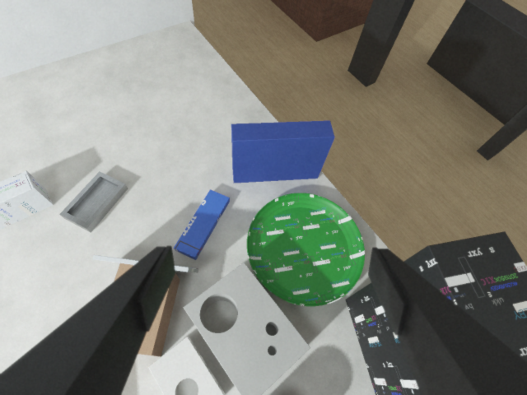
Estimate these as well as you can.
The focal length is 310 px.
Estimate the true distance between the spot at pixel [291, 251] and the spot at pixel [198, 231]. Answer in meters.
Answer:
0.148
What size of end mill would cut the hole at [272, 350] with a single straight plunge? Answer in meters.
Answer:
0.011
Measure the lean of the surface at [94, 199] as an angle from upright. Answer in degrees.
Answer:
90
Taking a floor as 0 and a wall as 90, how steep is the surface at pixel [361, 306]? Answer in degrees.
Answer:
90
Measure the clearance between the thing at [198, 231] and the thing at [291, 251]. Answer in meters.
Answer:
0.052
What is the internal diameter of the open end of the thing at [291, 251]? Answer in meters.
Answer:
0.180
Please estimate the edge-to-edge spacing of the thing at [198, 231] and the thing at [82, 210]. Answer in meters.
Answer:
0.127
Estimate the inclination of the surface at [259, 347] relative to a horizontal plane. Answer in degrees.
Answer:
0
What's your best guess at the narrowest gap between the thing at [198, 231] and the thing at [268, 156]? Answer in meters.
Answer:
0.034
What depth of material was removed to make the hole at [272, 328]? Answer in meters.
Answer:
0.028
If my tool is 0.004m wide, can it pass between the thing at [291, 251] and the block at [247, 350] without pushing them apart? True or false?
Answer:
True.
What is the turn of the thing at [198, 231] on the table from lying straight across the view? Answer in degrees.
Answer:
66
